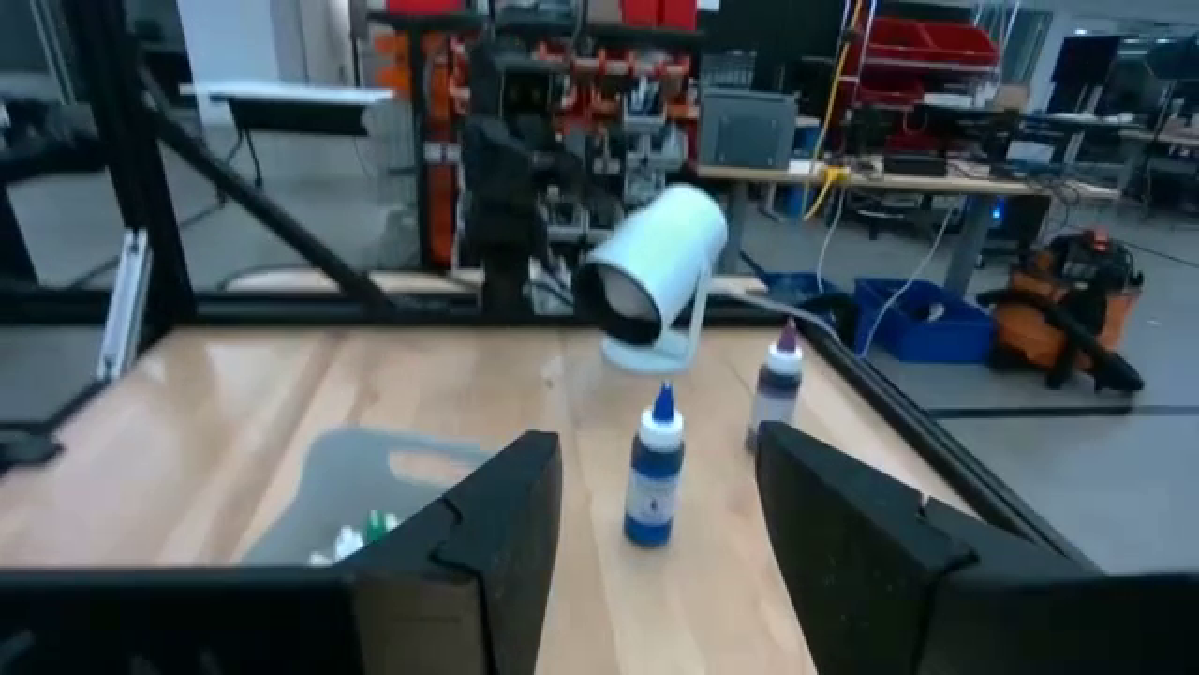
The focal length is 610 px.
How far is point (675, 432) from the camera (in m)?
0.365
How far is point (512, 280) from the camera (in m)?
0.675
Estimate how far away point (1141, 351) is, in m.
2.574
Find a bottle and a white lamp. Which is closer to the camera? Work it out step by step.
Bottle: at (651, 499), depth ≈ 38.1 cm
White lamp: at (643, 272), depth ≈ 52.5 cm
Depths: 38.1 < 52.5
Closer: bottle
